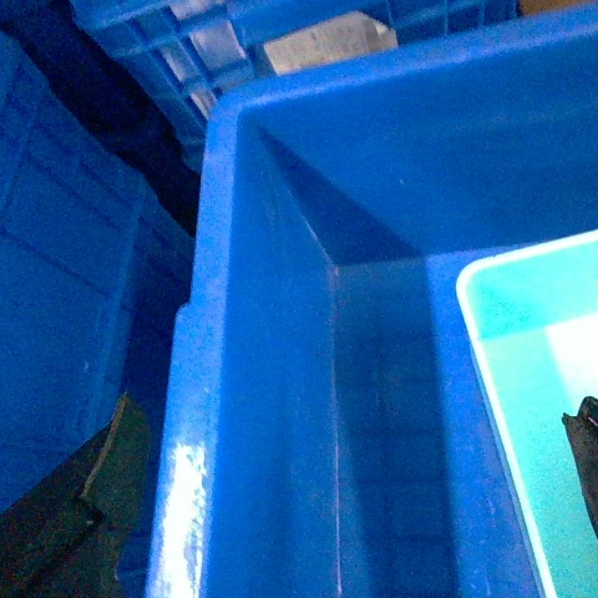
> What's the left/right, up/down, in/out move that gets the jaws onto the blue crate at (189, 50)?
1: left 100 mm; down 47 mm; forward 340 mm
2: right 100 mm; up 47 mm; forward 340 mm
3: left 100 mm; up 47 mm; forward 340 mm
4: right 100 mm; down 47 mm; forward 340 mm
3
